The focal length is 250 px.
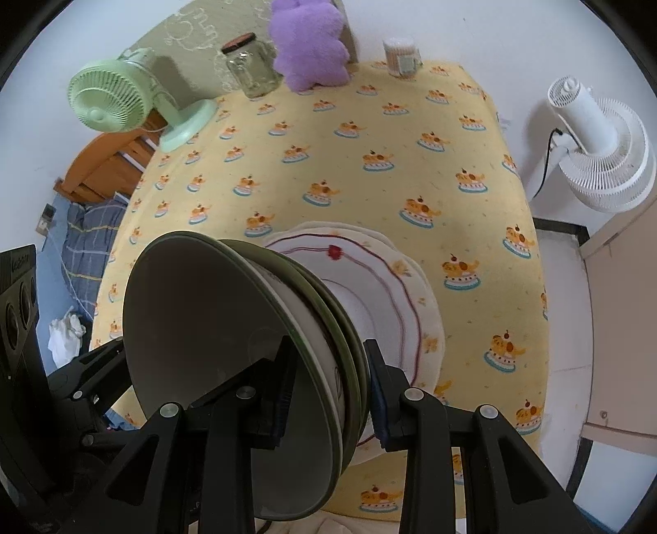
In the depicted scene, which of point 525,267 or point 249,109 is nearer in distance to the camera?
point 525,267

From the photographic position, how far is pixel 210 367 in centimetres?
13.7

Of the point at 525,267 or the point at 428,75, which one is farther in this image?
the point at 428,75

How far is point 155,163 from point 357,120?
0.46 metres

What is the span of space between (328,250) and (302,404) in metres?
0.13

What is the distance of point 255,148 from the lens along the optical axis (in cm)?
34.5

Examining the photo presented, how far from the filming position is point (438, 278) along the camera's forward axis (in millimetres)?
223

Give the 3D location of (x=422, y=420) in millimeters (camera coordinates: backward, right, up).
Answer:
(-63, 28, -41)

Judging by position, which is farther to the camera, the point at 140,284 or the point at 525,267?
the point at 525,267

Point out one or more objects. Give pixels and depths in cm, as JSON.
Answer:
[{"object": "worktop", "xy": [328, 164], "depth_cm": 29.6}]

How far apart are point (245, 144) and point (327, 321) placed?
379 mm

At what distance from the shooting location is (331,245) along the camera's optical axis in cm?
20.4

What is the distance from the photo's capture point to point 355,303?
0.20 m

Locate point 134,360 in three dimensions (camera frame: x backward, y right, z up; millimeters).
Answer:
(-108, -109, -44)

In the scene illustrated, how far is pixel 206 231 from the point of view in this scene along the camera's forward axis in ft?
1.04

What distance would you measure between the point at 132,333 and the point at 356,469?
0.21m

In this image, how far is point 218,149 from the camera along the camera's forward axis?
1.223ft

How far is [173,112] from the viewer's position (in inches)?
15.75
